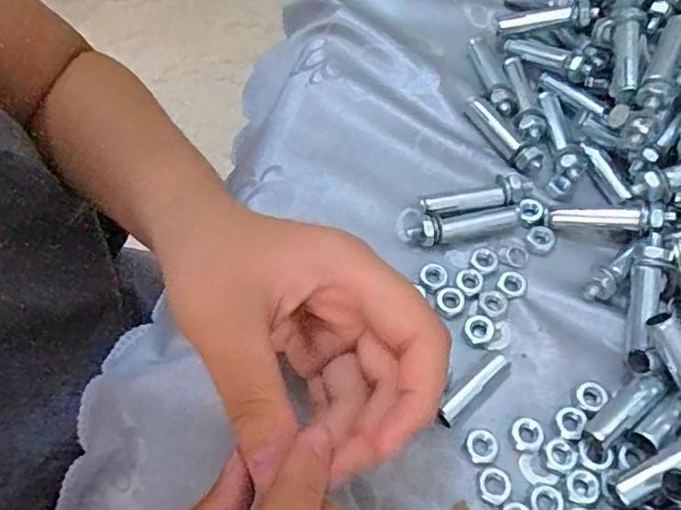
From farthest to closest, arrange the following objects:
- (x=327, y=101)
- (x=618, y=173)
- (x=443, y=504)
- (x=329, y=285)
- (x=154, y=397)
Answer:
(x=327, y=101), (x=618, y=173), (x=154, y=397), (x=443, y=504), (x=329, y=285)

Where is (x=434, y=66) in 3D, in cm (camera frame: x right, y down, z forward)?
(5.4, -10.9, 33.1)

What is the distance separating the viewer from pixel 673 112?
0.905 feet

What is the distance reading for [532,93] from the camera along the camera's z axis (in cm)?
31.9

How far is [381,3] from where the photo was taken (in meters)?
0.359

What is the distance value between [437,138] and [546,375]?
0.134 metres

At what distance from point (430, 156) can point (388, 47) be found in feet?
0.259

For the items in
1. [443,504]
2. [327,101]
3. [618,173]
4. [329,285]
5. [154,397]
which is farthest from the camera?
[327,101]

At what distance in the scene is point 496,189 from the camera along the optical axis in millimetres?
284

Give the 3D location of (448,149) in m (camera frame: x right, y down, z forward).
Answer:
(0.057, -0.056, 0.302)

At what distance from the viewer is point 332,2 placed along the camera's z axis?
357 mm

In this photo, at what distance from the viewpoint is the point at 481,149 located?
304mm

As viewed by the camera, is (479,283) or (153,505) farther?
(479,283)

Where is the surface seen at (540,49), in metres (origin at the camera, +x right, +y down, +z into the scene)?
(0.111, -0.114, 0.320)

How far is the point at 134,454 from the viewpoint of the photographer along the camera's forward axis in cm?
23.8

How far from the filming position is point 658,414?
0.232m

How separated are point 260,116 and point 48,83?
11.7 cm

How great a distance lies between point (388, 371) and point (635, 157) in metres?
0.172

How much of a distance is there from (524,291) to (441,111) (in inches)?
4.45

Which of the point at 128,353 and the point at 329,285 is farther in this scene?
the point at 128,353

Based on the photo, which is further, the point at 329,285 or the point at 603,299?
the point at 603,299

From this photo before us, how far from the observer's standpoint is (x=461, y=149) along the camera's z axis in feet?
0.993

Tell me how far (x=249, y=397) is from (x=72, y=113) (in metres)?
0.212
